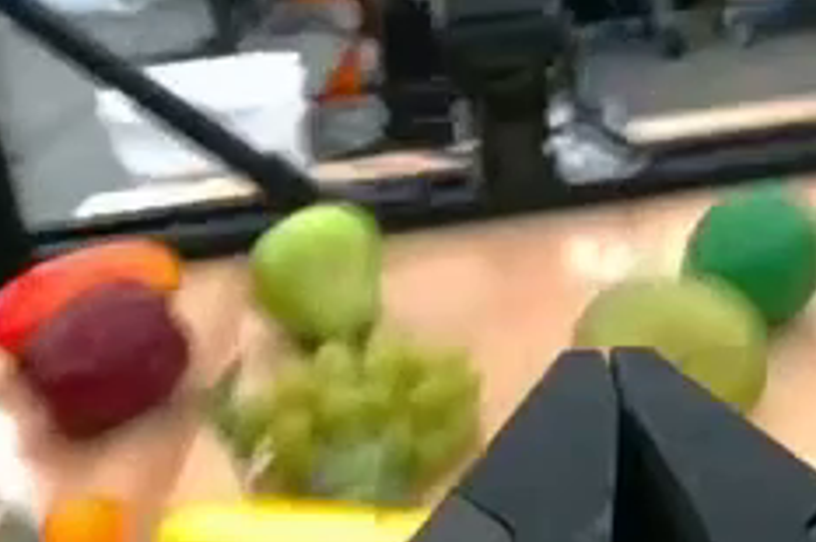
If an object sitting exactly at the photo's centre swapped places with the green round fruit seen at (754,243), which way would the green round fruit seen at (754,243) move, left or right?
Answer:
left
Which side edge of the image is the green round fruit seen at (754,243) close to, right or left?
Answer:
right
